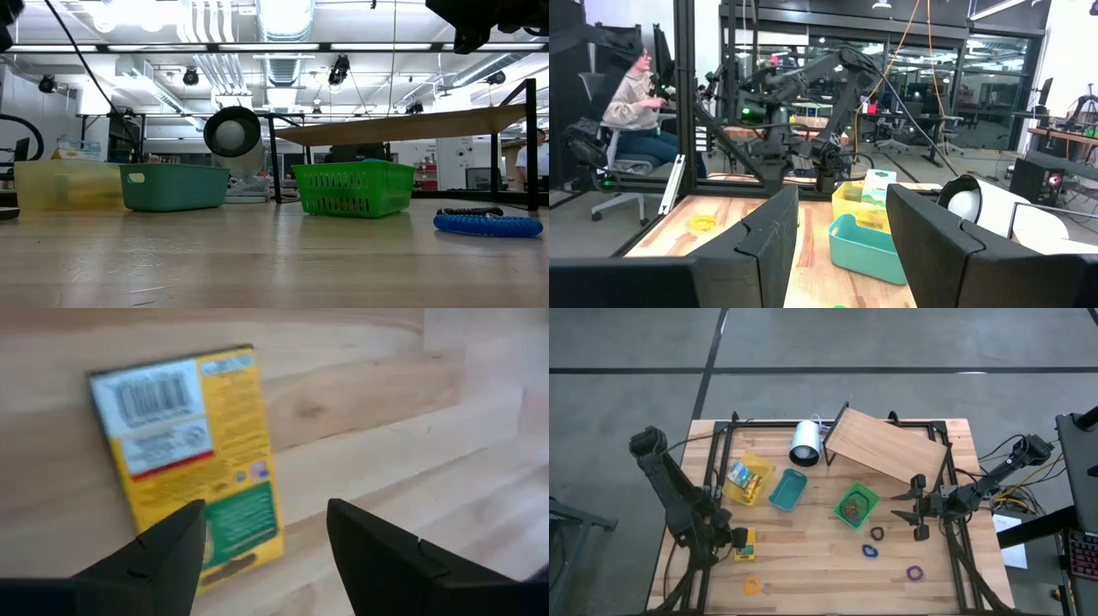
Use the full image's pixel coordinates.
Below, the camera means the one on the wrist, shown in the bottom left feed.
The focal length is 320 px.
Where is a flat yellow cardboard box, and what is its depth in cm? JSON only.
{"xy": [186, 452], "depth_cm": 14.0}
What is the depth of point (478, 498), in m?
0.282
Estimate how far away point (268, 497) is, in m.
0.166
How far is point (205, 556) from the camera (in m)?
0.154
